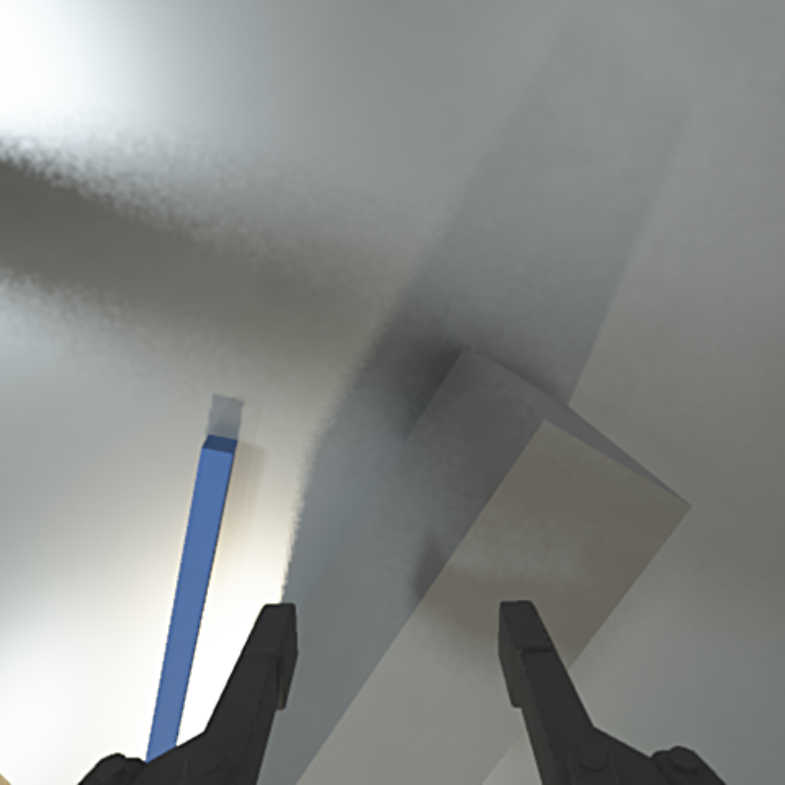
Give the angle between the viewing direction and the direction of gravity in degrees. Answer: 17
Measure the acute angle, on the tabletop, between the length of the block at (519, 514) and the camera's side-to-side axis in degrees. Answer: 59
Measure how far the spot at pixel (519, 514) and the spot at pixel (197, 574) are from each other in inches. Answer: 6.6
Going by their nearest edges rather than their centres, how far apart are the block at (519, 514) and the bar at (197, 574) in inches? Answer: 1.4
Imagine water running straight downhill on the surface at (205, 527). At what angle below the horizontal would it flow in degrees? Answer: 0
